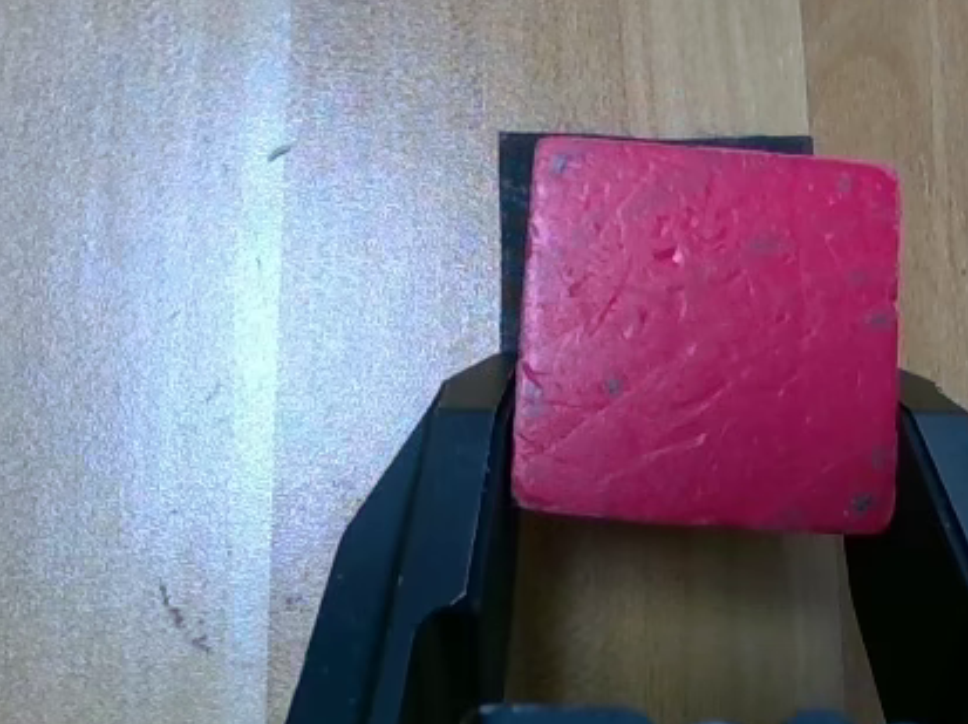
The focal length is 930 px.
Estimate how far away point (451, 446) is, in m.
0.094
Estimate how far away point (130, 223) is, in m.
0.130
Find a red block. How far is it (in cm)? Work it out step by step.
Location: (709, 329)
Edges: (695, 525), (703, 141)
Apparent size = sqrt((703 - 695)^2 + (525 - 141)^2) = 384 px
True size ≈ 4.2 cm
Distance = focal length * true size / apparent size = 930 * 4.2 / 384 = 10.2 cm
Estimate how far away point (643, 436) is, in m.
0.097
